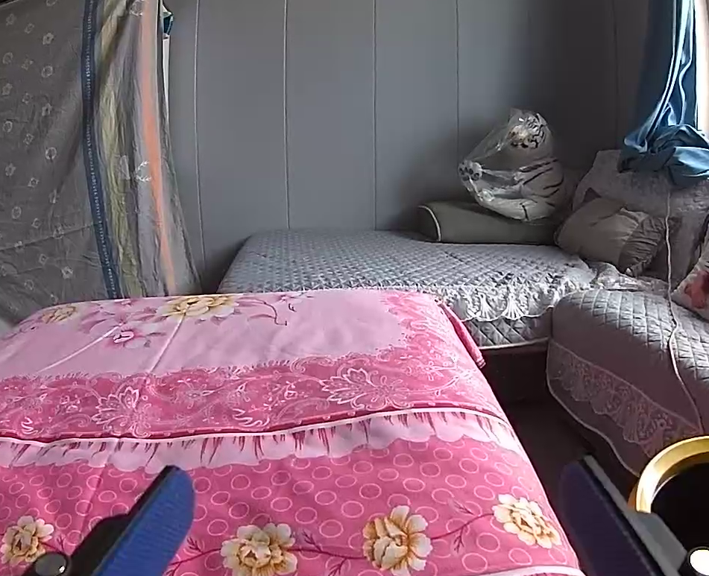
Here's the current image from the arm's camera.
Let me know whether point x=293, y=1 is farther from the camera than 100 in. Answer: no
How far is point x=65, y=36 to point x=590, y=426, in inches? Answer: 80.9 in
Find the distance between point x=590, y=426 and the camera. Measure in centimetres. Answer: 99.7 cm
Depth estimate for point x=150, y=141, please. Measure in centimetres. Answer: 141.7 cm
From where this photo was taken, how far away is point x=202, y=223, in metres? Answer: 1.996 m
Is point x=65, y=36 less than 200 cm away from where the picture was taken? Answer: yes
